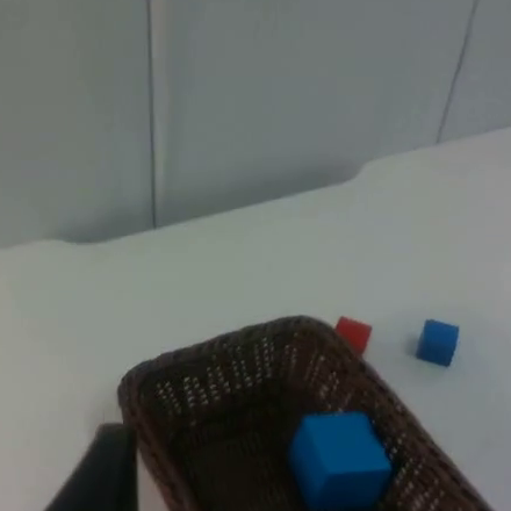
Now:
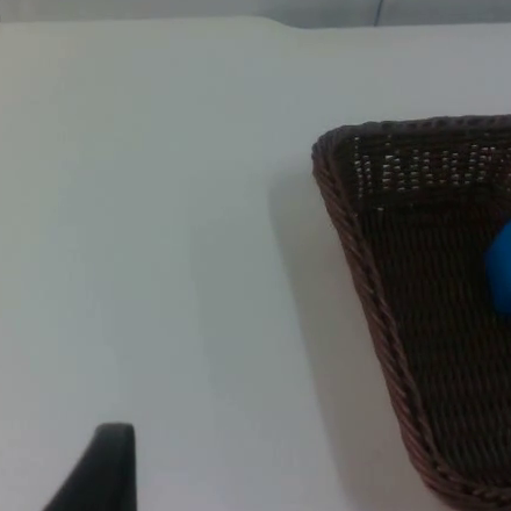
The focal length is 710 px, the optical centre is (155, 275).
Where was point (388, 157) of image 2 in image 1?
[186, 379]
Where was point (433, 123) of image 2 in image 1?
[217, 342]
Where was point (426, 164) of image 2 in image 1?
[221, 376]
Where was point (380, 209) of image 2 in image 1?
[193, 424]
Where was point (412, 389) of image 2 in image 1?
out of view
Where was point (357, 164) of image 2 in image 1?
[161, 393]
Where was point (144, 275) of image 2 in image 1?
out of view
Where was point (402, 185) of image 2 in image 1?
[205, 398]
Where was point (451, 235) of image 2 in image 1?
[257, 436]
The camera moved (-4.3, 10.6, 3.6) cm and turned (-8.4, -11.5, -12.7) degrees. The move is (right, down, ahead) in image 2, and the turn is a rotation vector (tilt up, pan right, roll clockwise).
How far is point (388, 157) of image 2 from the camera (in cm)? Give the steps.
Same point in image 1: (186, 379)
Lens distortion: small
Without the rotation = (186, 379) rotated by (8.4, 11.5, 12.7) degrees = (317, 296)
Disparity in y = 296 - 157 = 139 px
Pixels from centre = 296 - 275 = 21 px
Depth = (focal length * move down - pixels from centre * move ahead) / disparity = (710 * 10.6 - 21 * 3.6) / 139 = (7526 - 75.6) / 139 = 7450.4 / 139 = 53.6 cm
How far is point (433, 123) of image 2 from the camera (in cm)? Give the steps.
Same point in image 1: (217, 342)
Lens distortion: small
Without the rotation = (217, 342) rotated by (8.4, 11.5, 12.7) degrees = (358, 267)
Disparity in y = 267 - 123 = 144 px
Pixels from centre = 267 - 275 = -8 px
Depth = (focal length * move down - pixels from centre * move ahead) / disparity = (710 * 10.6 - (-8) * 3.6) / 144 = (7526 - (-28.8)) / 144 = 7554.8 / 144 = 52.5 cm
